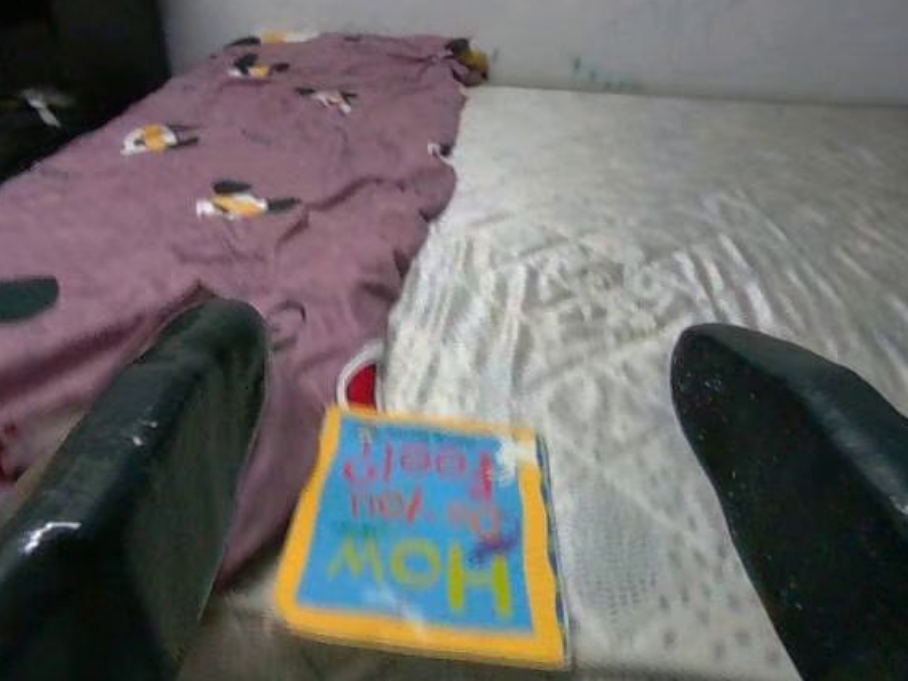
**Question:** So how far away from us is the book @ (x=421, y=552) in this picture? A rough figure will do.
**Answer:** Approximately 0.39 meters

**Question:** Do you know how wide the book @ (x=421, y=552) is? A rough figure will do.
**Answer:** Approximately 0.16 meters

